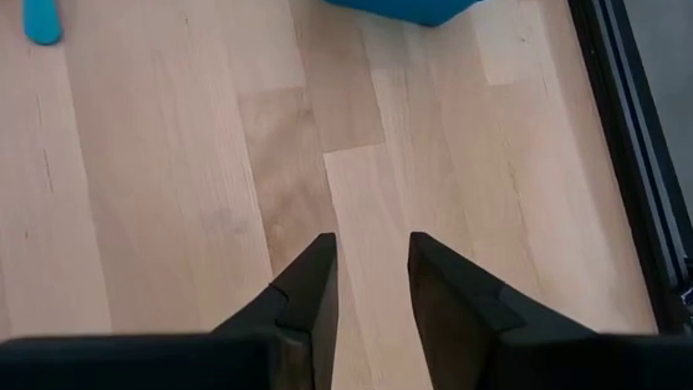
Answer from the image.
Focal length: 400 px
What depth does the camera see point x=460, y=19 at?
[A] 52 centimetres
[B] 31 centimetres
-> [B] 31 centimetres
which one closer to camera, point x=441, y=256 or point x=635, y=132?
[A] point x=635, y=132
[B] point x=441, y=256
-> [B] point x=441, y=256
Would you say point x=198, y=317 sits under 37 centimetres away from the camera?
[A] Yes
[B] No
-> [A] Yes
